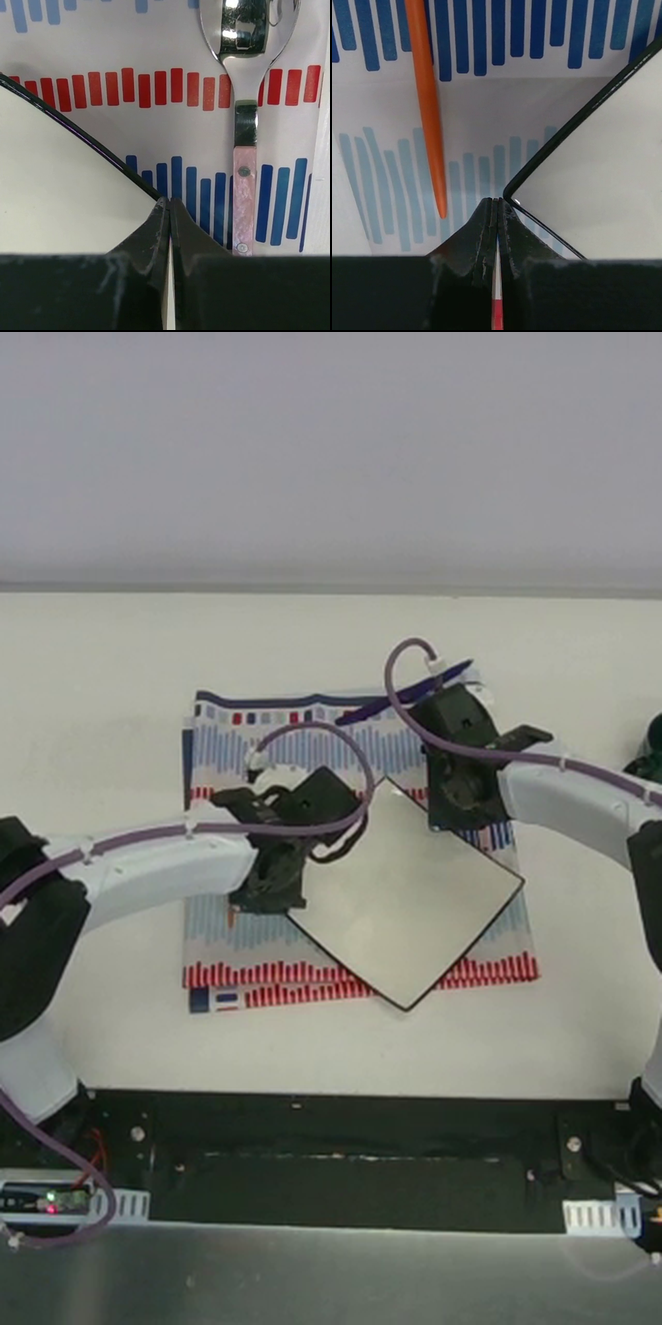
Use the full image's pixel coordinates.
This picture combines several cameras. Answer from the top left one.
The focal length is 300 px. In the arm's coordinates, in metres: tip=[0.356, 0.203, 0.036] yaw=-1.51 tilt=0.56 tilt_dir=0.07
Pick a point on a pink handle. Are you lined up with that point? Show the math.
Pink handle: at (244, 196)
Going straight down, the gripper lands at: (171, 180)
Offset right in the picture ≈ 0.042 m
Offset up in the picture ≈ -0.006 m
Picture right, in the arm's axes = (cos(yaw), sin(yaw)) = (cos(-1.51), sin(-1.51)) = (0.061, -0.998)
Picture up, in the arm's axes = (-sin(yaw), cos(yaw)) = (0.998, 0.061)
Move = offset right × picture right + offset up × picture up = 0.042 × (0.061, -0.998) + (-0.006) × (0.998, 0.061) = (-0.003, -0.042) m
Goal = tip + move = (0.356, 0.203) + (-0.003, -0.042) = (0.353, 0.161) m
Distance to move = √((-0.003)² + (-0.042)²) = 0.042 m
Lined up (within 0.02 m)? 0.042 ≥ 0.02, so no
